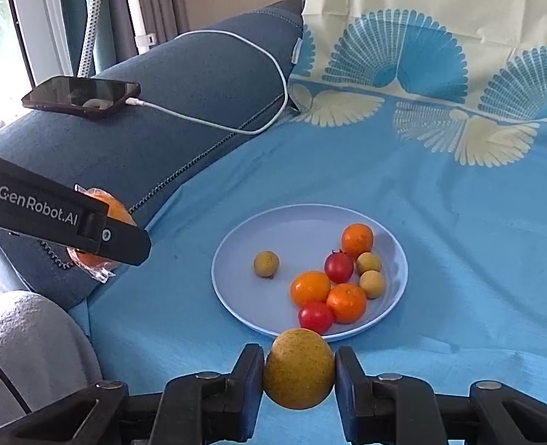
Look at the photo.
What's the depth to pixel (264,132) (mm)? Format: JSON
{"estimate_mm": 711}
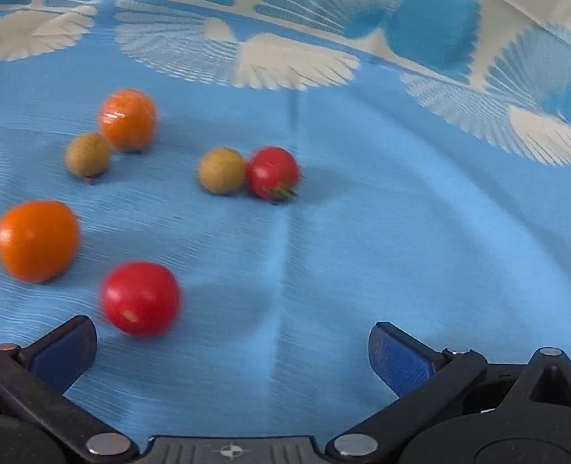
What's the depth to pixel (464,12) (mm)? Format: JSON
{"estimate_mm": 403}
